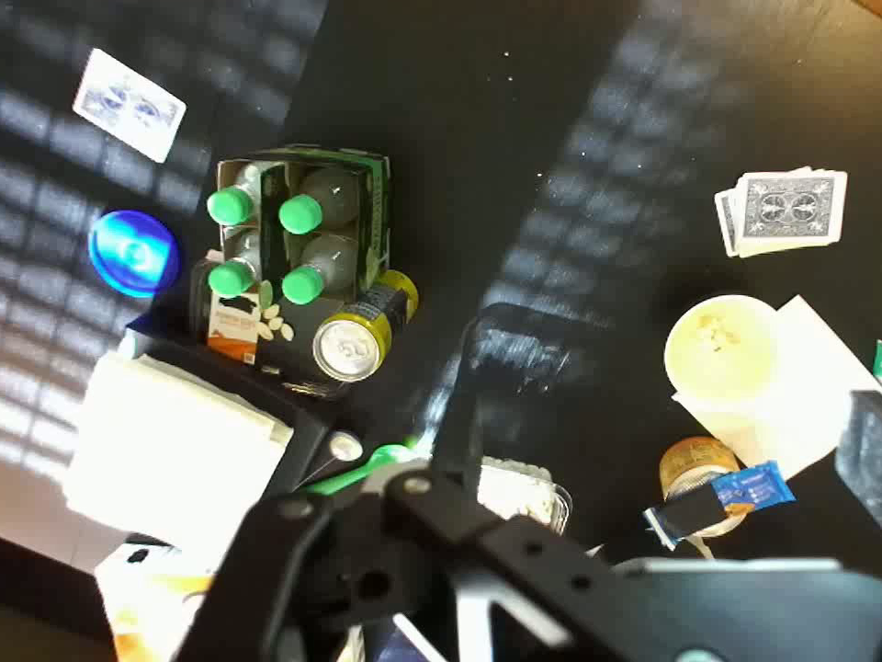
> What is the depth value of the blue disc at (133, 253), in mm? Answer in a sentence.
From the viewpoint of this photo, the blue disc at (133, 253) is 677 mm away.
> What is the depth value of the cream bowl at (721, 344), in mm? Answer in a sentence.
From the viewpoint of this photo, the cream bowl at (721, 344) is 671 mm away.
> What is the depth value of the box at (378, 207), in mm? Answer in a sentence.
From the viewpoint of this photo, the box at (378, 207) is 609 mm away.
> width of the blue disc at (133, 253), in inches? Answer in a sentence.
The blue disc at (133, 253) is roughly 3.7 in across.
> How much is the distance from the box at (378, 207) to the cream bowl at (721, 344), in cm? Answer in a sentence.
The distance separating the box at (378, 207) and the cream bowl at (721, 344) is roughly 35.5 cm.
